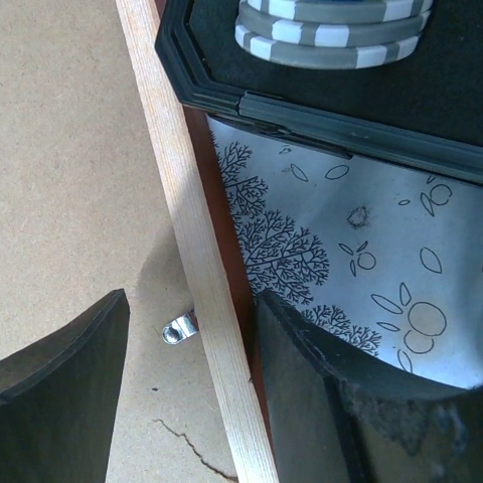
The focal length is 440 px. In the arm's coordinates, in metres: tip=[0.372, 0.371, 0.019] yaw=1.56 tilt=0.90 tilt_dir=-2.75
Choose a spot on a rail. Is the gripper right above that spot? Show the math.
Rail: at (180, 191)
Spot straight below the gripper: (191, 299)
Offset right in the picture ≈ 0.000 m
Offset up in the picture ≈ 0.036 m
Picture right, in the arm's axes = (cos(yaw), sin(yaw)) = (cos(1.56), sin(1.56)) = (0.011, 1.000)
Picture up, in the arm's axes = (-sin(yaw), cos(yaw)) = (-1.000, 0.011)
Move = offset right × picture right + offset up × picture up = 0.000 × (0.011, 1.000) + 0.036 × (-1.000, 0.011) = (-0.036, 0.000) m
New position = tip + move = (0.372, 0.371) + (-0.036, 0.000) = (0.336, 0.371) m
Length of the move = √((-0.036)² + 0.000²) = 0.036 m
Lined up (within 0.02 m)? 0.036 ≥ 0.02, so no
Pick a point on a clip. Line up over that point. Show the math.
Clip: at (180, 327)
Spot straight below the gripper: (191, 299)
Offset right in the picture ≈ -0.005 m
Offset up in the picture ≈ -0.011 m
Picture right, in the arm's axes = (cos(yaw), sin(yaw)) = (cos(1.56), sin(1.56)) = (0.011, 1.000)
Picture up, in the arm's axes = (-sin(yaw), cos(yaw)) = (-1.000, 0.011)
Move = offset right × picture right + offset up × picture up = -0.005 × (0.011, 1.000) + (-0.011) × (-1.000, 0.011) = (0.011, -0.005) m
New position = tip + move = (0.372, 0.371) + (0.011, -0.005) = (0.383, 0.366) m
Length of the move = √(0.011² + (-0.005)²) = 0.012 m
Lined up before moving (within 0.02 m)? 0.012 < 0.02, so yes
